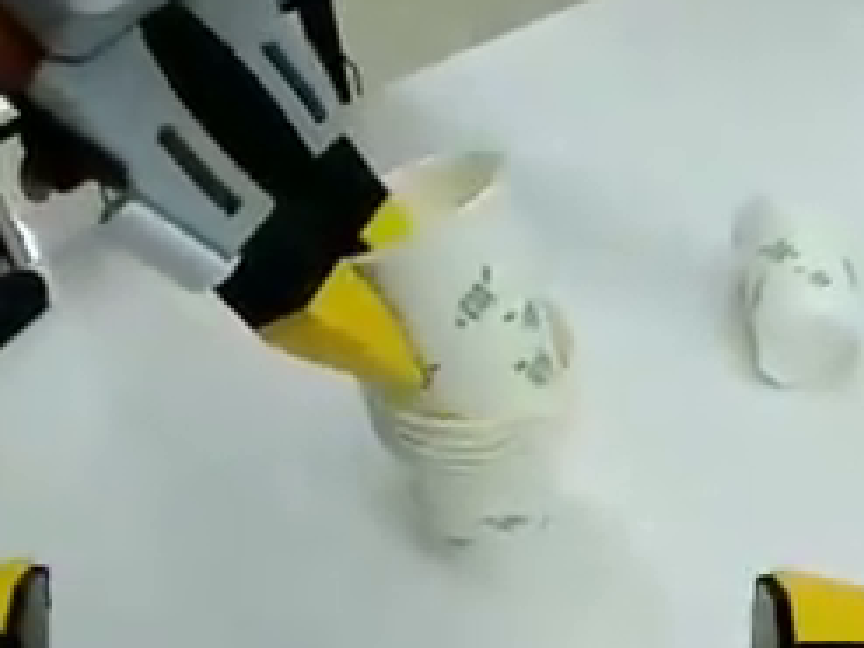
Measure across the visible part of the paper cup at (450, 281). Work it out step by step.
Physical size ≈ 8.5 cm
Endpoints: (413, 166), (495, 420)
Apparent size = √((495 - 413)² + (420 - 166)²) = 267 px
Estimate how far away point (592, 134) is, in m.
0.58
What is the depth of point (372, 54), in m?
2.95
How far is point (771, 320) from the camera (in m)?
0.31
